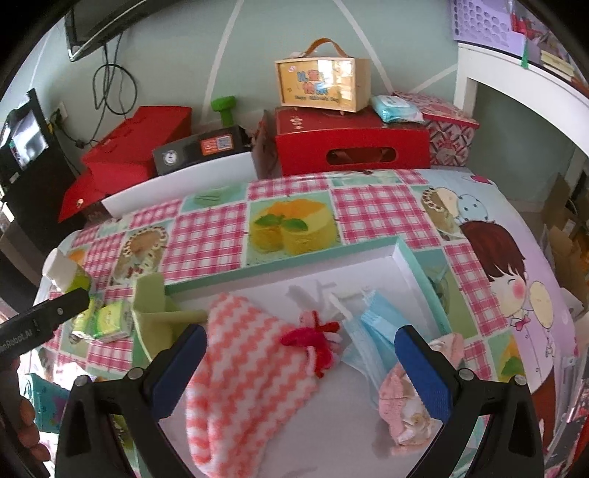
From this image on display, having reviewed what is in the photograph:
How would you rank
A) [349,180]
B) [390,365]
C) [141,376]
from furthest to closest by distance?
[349,180], [390,365], [141,376]

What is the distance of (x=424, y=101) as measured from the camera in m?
0.432

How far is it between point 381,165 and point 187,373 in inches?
18.40

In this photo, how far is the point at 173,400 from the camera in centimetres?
6.6

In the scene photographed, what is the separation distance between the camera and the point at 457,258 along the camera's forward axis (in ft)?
0.744

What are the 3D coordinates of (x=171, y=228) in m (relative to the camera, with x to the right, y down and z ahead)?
(-0.199, -0.048, 0.314)

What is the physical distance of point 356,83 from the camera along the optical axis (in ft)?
1.154

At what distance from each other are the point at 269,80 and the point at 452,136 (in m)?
0.513

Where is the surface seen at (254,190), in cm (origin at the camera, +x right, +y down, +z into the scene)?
(-6.8, -10.7, 33.7)

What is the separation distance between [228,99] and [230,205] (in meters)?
0.390

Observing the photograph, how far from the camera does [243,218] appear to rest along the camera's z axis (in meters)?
0.303

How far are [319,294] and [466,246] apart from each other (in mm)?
204

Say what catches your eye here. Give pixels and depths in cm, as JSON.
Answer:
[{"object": "tray", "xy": [405, 254], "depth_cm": 21.3}]

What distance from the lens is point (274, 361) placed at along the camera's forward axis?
169 mm

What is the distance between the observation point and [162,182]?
0.379 metres

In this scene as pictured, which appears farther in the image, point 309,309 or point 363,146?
point 363,146

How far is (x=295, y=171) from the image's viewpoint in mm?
416

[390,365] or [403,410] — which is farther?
[390,365]
